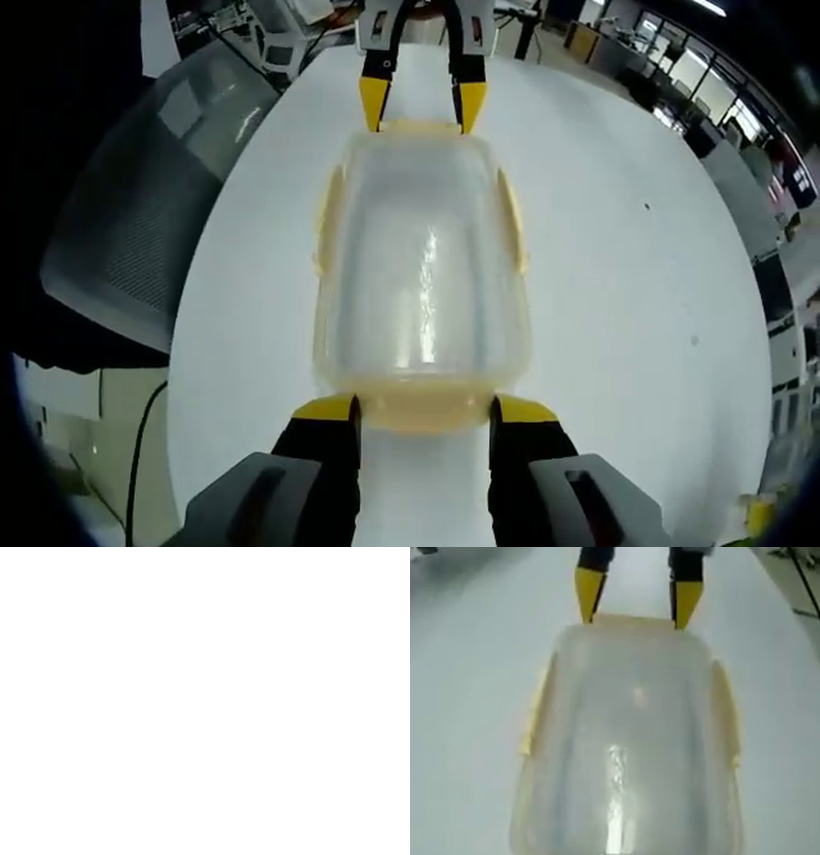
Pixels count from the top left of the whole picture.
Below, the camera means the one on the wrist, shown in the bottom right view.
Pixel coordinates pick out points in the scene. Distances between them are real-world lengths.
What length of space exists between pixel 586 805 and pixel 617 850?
35mm

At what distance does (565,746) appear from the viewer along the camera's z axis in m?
0.207

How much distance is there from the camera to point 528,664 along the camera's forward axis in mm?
307

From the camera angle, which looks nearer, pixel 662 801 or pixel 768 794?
pixel 662 801

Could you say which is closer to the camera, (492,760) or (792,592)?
(492,760)

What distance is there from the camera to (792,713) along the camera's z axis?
0.859ft

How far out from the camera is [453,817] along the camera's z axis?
0.204 meters

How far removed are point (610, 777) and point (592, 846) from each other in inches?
1.84

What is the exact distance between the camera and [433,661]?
32.5 centimetres

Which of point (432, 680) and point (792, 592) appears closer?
point (432, 680)

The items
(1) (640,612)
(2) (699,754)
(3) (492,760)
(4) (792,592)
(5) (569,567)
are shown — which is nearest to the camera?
(2) (699,754)

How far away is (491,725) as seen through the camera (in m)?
0.259

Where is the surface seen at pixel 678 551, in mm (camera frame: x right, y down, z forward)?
(43, -106, 189)

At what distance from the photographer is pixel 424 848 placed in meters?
0.186

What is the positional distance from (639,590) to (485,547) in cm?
33.0

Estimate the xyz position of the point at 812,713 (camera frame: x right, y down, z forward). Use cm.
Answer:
(20.3, 0.6, 26.2)

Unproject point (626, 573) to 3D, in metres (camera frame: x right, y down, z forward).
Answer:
(0.015, -0.197, 0.432)

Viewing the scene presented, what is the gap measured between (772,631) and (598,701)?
0.865ft

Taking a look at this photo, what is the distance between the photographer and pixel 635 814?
0.586ft

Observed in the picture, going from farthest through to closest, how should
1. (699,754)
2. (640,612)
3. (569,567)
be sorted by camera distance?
(569,567) → (640,612) → (699,754)

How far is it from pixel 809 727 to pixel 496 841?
0.976 feet

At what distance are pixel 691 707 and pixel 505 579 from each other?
384 millimetres

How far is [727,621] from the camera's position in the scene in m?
0.353
